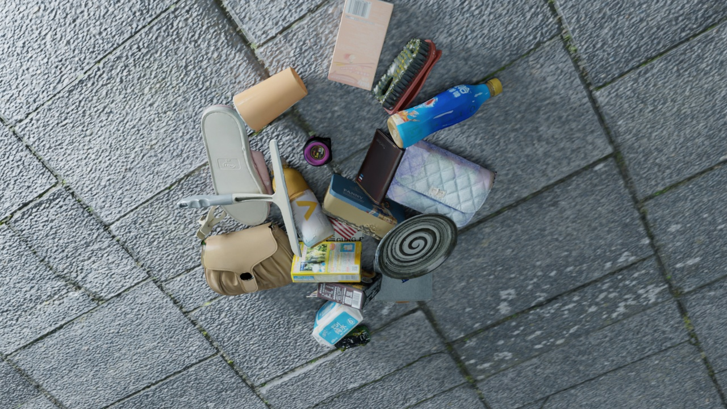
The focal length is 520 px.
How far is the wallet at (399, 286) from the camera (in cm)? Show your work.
Edges: (374, 296), (432, 293)
Real size ~ 12.8 cm
Size in the image = sqrt((432 - 374)**2 + (296 - 293)**2) = 58 px
Depth = focal length * real size / size in the image = 520 * 12.8 / 58 = 114.8 cm
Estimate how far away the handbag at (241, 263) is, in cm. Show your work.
Edges: (204, 274), (293, 253)
Real size ~ 19.5 cm
Size in the image = sqrt((293 - 204)**2 + (274 - 253)**2) = 91 px
Depth = focal length * real size / size in the image = 520 * 19.5 / 91 = 111.4 cm
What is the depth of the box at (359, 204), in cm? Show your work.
Edges: (329, 183), (404, 219)
Real size ~ 16.8 cm
Size in the image = sqrt((404 - 329)**2 + (219 - 183)**2) = 83 px
Depth = focal length * real size / size in the image = 520 * 16.8 / 83 = 105.3 cm
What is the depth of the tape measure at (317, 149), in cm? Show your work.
Edges: (317, 136), (317, 166)
Real size ~ 6.0 cm
Size in the image = 166 - 136 = 30 px
Depth = focal length * real size / size in the image = 520 * 6.0 / 30 = 104.0 cm
